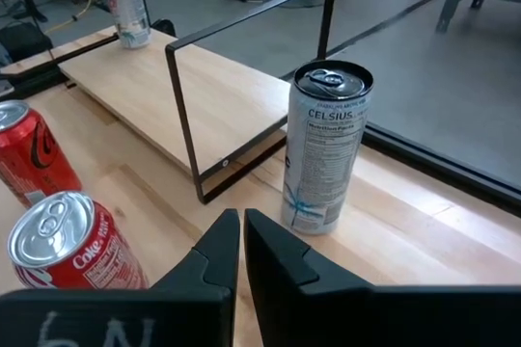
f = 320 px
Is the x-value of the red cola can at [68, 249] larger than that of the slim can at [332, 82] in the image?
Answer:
no
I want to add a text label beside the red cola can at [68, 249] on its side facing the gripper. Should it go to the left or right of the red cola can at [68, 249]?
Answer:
right
